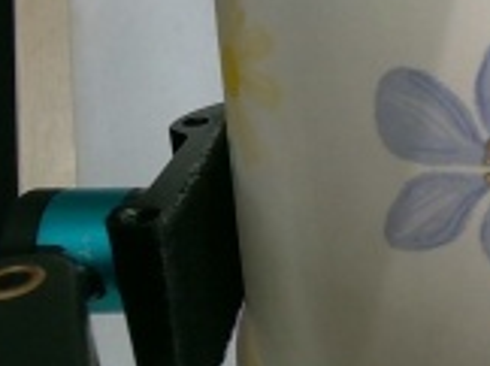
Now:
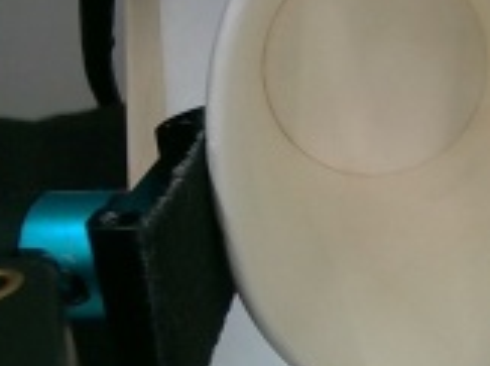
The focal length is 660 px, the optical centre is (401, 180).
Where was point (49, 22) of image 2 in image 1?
out of view
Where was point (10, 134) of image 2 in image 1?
out of view
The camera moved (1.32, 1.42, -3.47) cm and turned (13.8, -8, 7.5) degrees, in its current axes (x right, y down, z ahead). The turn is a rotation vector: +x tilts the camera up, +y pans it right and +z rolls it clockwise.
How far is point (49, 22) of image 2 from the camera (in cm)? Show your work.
Match in image 1: out of view, so can't triangulate
Depth by eye ≈ 115.4 cm
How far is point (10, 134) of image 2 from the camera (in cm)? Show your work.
Match in image 1: out of view, so can't triangulate
Depth by eye ≈ 35.7 cm
